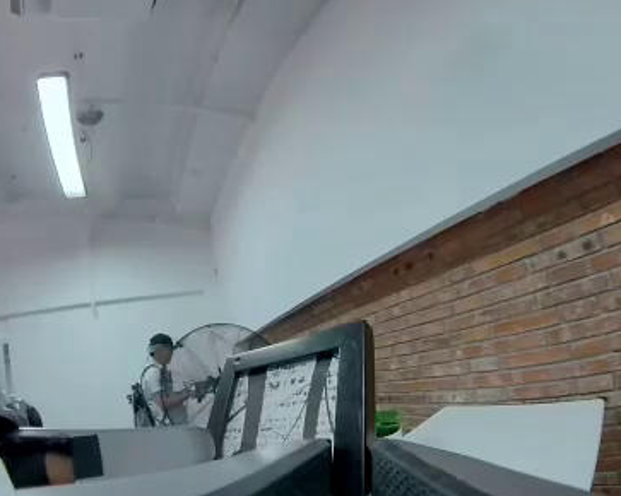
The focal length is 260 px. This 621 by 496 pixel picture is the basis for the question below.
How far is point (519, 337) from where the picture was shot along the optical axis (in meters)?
0.641

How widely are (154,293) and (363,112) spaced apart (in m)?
2.859

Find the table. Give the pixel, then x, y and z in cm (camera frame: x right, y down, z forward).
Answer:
(527, 435), at (54.9, 44.6, 40.0)

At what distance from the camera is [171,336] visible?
270.1cm

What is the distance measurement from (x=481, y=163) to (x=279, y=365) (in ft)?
2.717

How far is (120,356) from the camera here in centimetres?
235.6

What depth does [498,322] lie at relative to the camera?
710mm

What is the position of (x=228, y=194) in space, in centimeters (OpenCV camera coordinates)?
(-85.8, -57.8, 279.9)

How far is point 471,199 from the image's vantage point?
28.35 inches

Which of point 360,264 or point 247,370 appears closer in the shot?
point 247,370

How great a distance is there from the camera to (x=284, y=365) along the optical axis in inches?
5.33

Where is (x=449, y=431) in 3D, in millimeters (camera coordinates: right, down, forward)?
(429, 559, 598)

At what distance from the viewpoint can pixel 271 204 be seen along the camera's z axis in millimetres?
1892

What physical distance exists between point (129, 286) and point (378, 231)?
9.655 ft

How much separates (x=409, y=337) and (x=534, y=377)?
21.02 inches

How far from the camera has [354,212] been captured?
1158 millimetres

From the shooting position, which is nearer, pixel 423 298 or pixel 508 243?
pixel 508 243

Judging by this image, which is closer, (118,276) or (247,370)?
(247,370)
